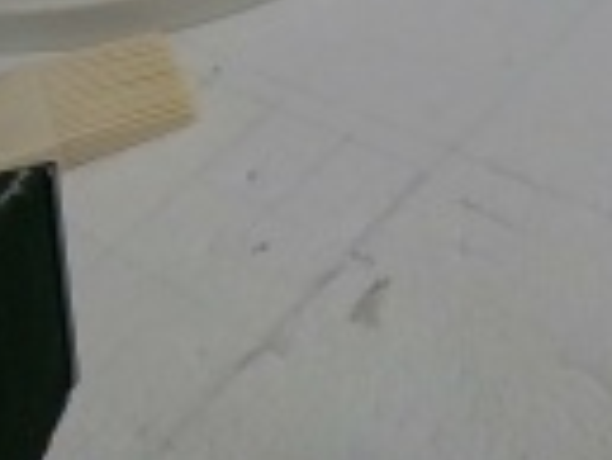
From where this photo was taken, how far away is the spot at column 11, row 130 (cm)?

21.9 cm.

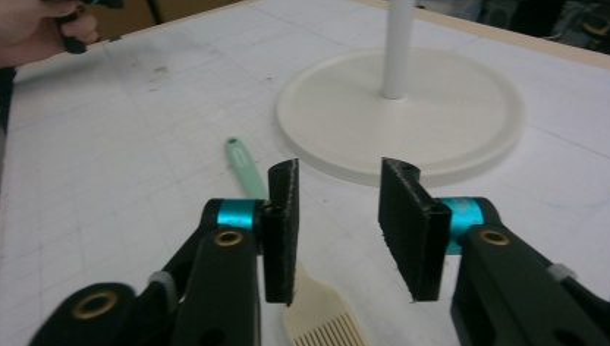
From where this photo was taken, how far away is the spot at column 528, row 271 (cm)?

5.7 cm.

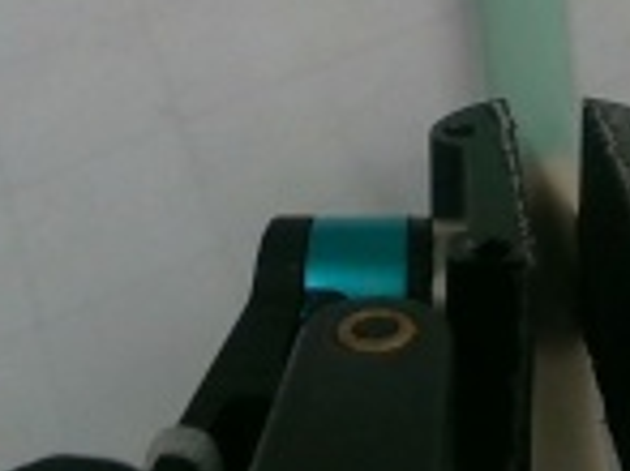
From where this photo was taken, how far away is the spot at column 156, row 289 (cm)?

11.8 cm.

